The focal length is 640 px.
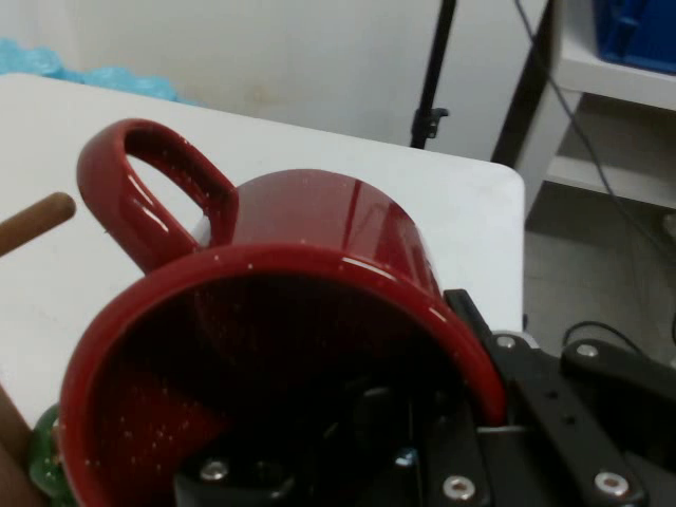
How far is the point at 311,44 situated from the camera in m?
1.055

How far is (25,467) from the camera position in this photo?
0.995ft

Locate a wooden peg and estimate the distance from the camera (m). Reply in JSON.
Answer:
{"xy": [37, 223], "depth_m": 0.195}

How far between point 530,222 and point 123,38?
886 millimetres

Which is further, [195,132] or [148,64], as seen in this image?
[148,64]

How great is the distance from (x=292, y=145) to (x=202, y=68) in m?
0.526

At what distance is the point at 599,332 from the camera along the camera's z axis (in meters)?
1.204

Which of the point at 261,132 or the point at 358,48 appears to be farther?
the point at 358,48

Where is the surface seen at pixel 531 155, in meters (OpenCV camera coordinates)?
(0.338, -0.170, 1.124)

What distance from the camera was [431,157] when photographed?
2.228 ft

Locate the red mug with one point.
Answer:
(317, 275)

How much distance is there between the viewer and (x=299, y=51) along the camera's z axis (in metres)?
1.067

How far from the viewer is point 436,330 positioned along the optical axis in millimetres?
127

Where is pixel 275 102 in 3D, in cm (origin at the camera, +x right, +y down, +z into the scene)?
(-11.5, -27.1, 115.7)

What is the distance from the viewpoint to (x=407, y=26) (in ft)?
3.289

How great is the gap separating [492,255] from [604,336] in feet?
2.365

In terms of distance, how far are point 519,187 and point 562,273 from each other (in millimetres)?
702

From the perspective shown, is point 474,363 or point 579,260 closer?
point 474,363

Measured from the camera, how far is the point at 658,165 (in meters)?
1.172
